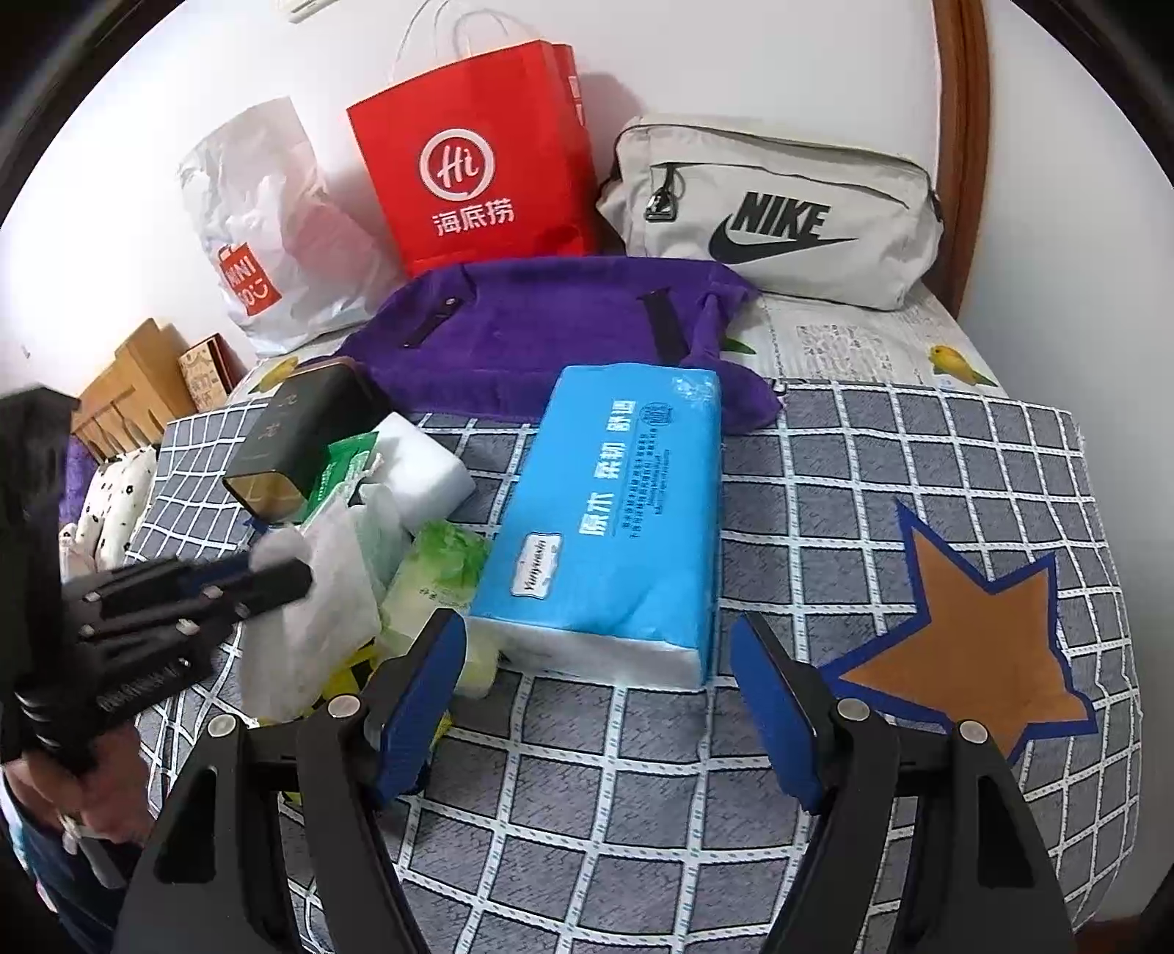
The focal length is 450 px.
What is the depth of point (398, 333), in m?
0.41
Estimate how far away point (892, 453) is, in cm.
24.1
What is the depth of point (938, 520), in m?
0.21
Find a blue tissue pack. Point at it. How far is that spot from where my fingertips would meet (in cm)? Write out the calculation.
Where the fingertips would meet: at (600, 623), depth ≈ 12.9 cm
Blue tissue pack: at (613, 514), depth ≈ 17.7 cm
Forward = object depth − fingertip depth = 17.7 − 12.9 = 4.8 cm
Right of the fingertips ≈ 0.5 cm
Down from the fingertips ≈ -3.1 cm
Distance = √(forward² + right² + down²) = √(4.8² + 0.5² + (-3.1)²) = 5.7 cm
